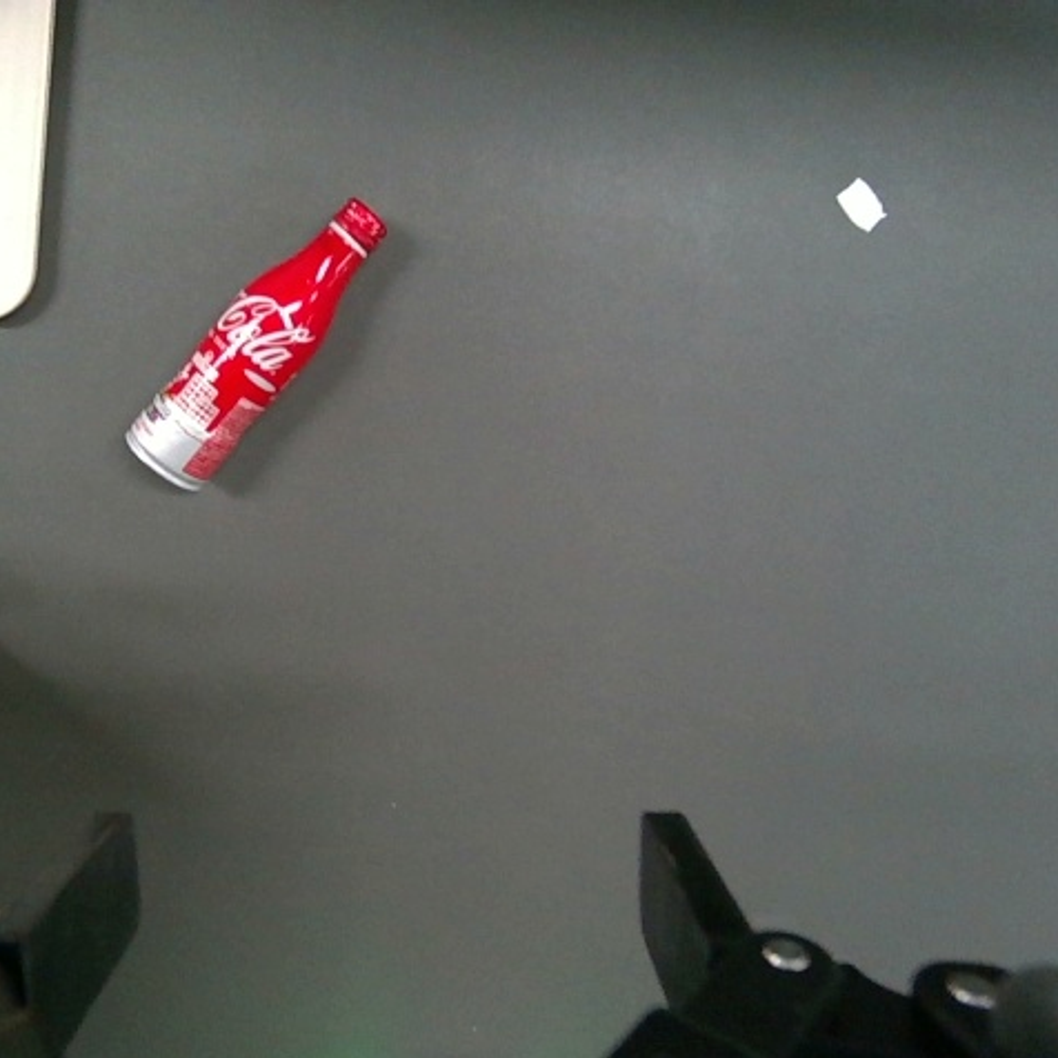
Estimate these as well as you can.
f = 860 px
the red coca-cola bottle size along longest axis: 0.185 metres
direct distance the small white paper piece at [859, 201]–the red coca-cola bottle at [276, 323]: 0.349 metres
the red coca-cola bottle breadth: 0.050 metres
